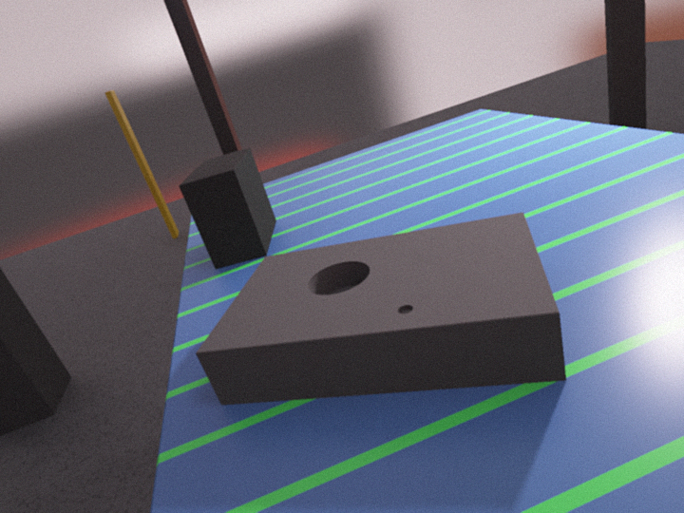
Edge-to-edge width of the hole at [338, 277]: 0.043 metres
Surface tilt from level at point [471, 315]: 0°
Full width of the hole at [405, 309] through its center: 0.008 metres
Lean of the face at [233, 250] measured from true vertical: 0°
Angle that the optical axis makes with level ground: 24°
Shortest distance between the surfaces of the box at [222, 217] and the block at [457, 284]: 0.105 metres
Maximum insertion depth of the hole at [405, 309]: 0.003 metres
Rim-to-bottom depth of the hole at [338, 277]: 0.020 metres
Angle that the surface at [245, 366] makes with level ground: 90°
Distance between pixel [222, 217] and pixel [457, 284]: 0.284 metres
